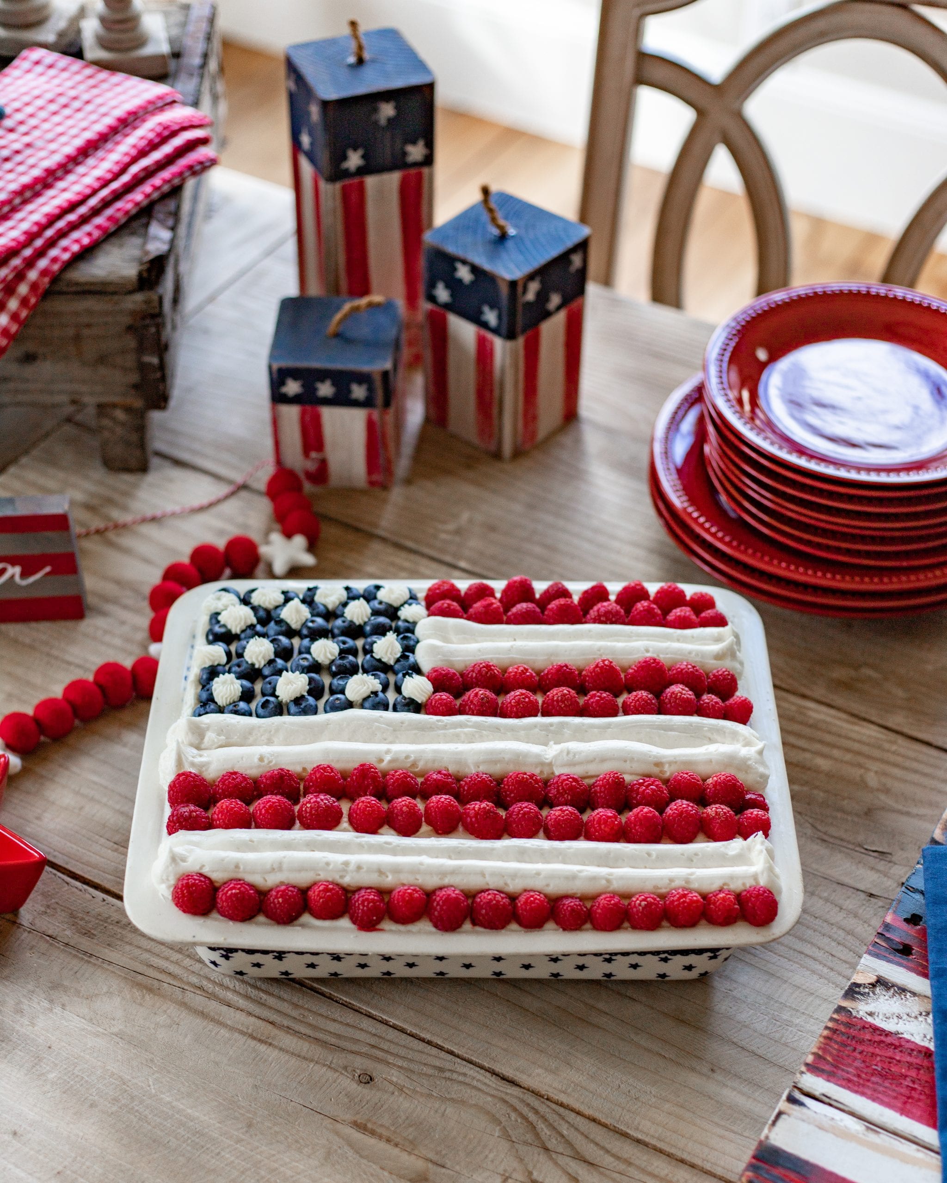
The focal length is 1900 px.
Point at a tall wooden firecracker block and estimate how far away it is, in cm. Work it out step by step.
Pixel: (362, 166)
Edge pixels: (355, 33), (367, 294)
Apparent span = √((367 − 355)² + (294 − 33)²) = 261 px
Physical span ≈ 18.5 cm
Distance = focal length × physical span / apparent span = 1900 × 18.5 / 261 = 134.7 cm
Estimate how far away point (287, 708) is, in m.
1.138
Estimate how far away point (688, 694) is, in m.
1.134
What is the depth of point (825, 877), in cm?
114.1
